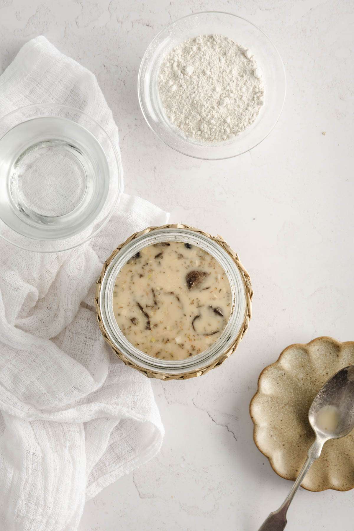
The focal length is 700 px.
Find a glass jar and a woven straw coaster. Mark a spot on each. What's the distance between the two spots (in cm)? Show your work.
Glass jar: at (215, 348), depth ≈ 52.0 cm
Woven straw coaster: at (224, 354), depth ≈ 51.6 cm
Gap in the image plane ≈ 0.8 cm
Depth gap = 52.0 − 51.6 = 0.4 cm
Total distance = √(gap in the image plane² + depth gap²) = √(0.8² + 0.4²) = 0.9 cm
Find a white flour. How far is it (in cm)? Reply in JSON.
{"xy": [211, 88], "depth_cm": 56.3}
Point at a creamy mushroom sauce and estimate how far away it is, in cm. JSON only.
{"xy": [172, 300], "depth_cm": 51.6}
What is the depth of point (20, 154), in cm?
55.2
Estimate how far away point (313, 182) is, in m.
0.599
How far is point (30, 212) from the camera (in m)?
0.552
